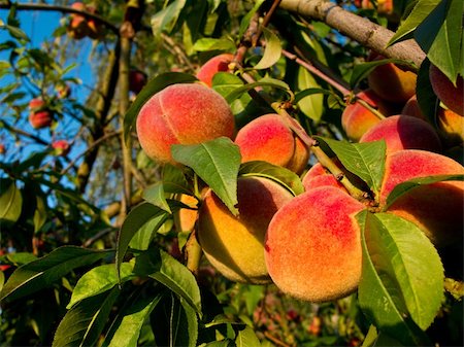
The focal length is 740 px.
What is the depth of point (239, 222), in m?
0.54
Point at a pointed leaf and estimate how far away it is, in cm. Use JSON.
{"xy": [399, 277], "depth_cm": 43.9}
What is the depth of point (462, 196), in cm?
47.5
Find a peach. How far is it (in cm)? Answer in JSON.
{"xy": [316, 245], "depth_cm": 47.6}
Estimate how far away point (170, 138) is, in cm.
59.5
